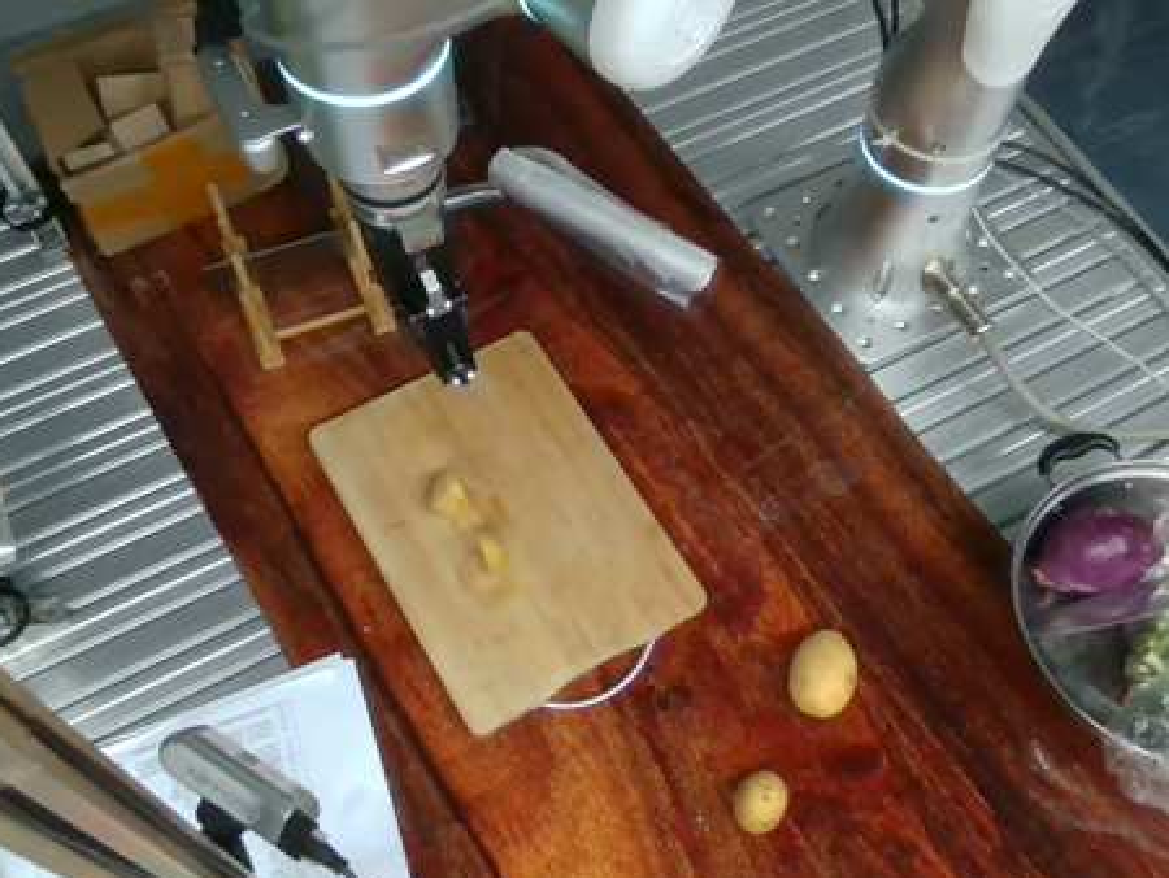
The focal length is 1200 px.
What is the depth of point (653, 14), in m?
0.61
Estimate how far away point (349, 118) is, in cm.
69.2
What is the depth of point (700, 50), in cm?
65.9
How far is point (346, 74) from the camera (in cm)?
65.4
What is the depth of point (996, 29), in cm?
90.0
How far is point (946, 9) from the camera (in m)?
0.92
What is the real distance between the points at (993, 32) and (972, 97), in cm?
8.1
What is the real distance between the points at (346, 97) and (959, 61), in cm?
51.7
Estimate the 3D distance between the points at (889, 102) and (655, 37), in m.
0.47
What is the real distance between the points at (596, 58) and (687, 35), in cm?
5.1
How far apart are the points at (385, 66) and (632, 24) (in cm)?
14.4
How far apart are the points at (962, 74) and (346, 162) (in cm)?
51.4
